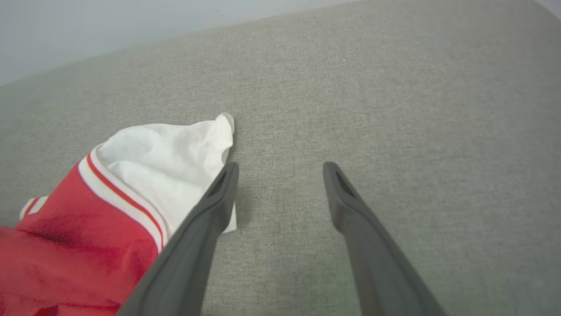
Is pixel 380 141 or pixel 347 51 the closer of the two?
pixel 380 141

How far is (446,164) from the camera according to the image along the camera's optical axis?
15.9 cm

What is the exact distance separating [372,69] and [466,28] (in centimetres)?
12.6

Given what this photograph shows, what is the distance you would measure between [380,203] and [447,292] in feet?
0.212

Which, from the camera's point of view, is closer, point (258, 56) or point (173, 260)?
point (173, 260)

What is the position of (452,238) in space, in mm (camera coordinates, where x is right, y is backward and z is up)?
(114, -137, -55)

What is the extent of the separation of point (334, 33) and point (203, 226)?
0.862ft

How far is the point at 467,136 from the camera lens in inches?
6.56

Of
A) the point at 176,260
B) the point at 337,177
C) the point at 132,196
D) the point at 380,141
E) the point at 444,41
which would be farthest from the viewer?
the point at 444,41

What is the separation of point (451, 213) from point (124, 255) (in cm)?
22.9

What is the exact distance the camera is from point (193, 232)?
2.74 inches

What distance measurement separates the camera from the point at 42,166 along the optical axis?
0.227 meters

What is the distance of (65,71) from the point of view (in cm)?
34.2

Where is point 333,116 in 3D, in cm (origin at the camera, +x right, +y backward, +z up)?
(4.8, -19.1, 3.5)

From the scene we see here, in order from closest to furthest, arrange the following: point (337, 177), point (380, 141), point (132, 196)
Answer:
point (337, 177), point (132, 196), point (380, 141)

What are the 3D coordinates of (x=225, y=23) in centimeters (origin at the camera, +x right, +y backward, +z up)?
(-11.6, -46.0, 28.7)

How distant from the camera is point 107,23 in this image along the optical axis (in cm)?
44.4

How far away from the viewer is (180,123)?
0.217m

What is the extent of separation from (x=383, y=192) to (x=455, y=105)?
106mm

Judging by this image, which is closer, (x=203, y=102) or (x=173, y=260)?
(x=173, y=260)

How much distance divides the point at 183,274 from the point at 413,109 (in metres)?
0.203

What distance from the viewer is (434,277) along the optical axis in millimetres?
130

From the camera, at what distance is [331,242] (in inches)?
5.79
